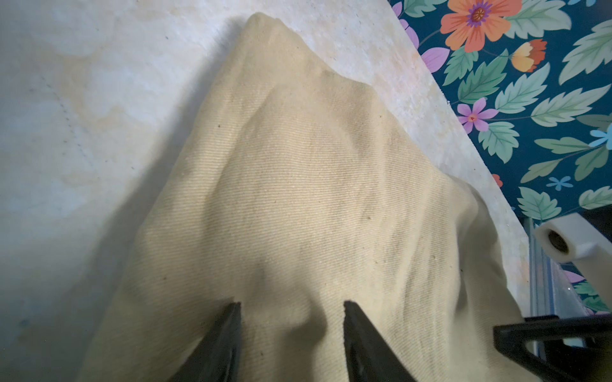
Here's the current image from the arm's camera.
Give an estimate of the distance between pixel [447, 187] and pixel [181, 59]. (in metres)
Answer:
About 0.242 metres, straight-line.
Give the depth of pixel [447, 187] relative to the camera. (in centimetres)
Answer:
Its depth is about 20.9 centimetres.
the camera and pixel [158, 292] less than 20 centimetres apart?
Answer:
yes
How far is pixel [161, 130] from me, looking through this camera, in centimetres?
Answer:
Somewhere near 11.2 centimetres.
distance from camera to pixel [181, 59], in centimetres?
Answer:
I'd say 12.7 centimetres.
